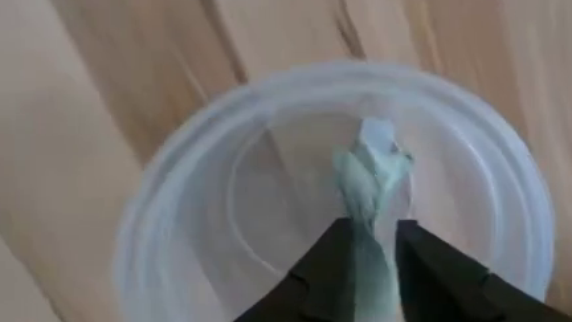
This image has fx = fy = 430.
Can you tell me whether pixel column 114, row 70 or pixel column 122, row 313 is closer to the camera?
pixel column 114, row 70
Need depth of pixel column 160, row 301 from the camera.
16.5cm
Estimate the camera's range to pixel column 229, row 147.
14.6cm
